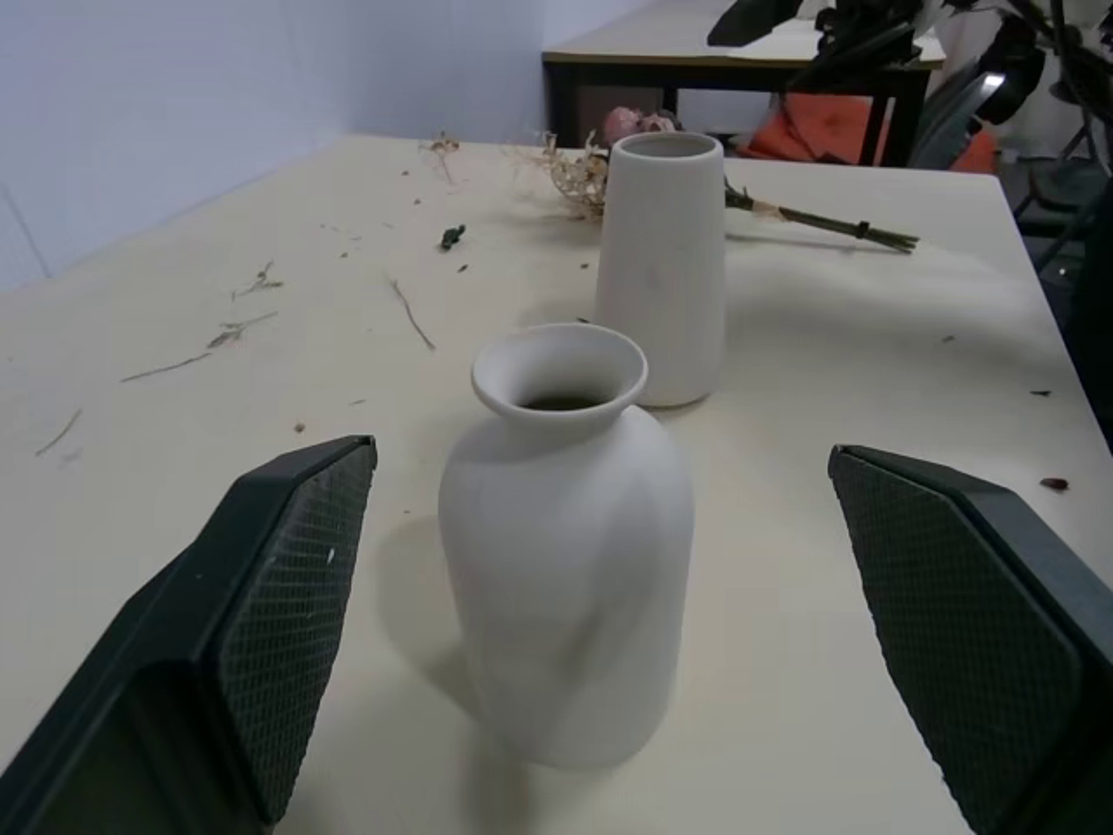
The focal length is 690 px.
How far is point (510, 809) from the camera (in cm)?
20.6
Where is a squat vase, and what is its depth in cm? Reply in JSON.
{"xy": [564, 574], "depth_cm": 17.3}
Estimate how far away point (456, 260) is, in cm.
55.3
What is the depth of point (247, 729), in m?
0.063
